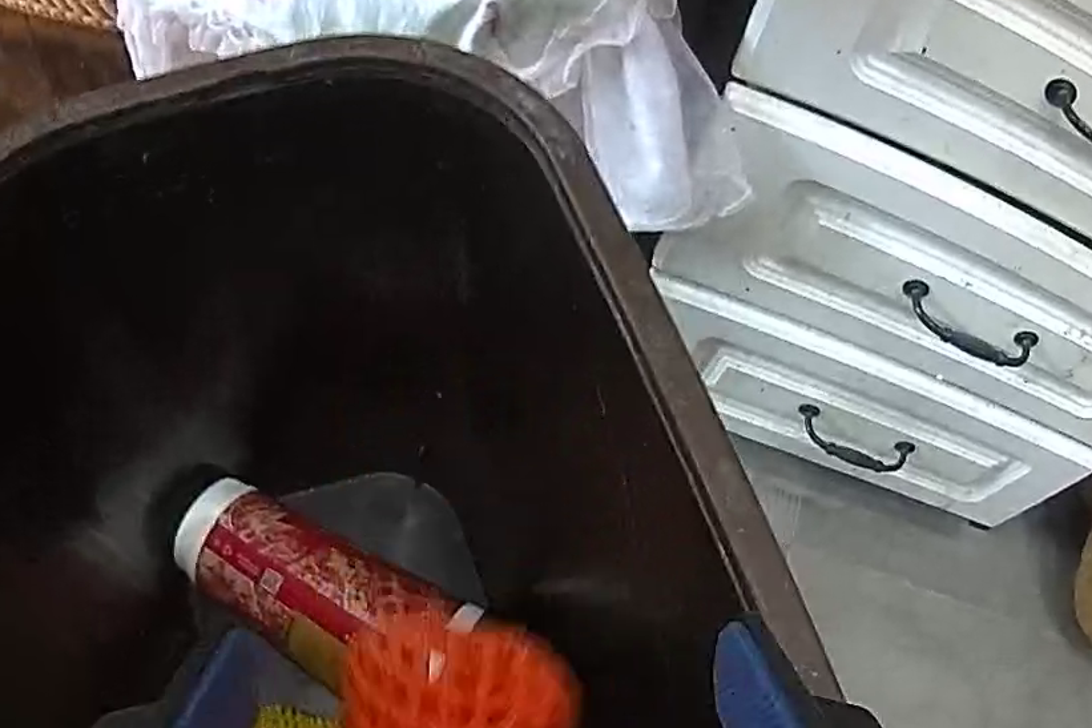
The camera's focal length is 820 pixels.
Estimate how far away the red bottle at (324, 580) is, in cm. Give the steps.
True size ≈ 6.6 cm
Endpoints: (286, 654), (346, 540)
Size in pixels = sqrt((346 - 286)^2 + (654 - 540)^2) = 129 px
Depth = focal length * true size / size in pixels = 820 * 6.6 / 129 = 42.0 cm
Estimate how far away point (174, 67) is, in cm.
47.5
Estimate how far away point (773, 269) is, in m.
0.52
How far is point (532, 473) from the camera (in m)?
0.31
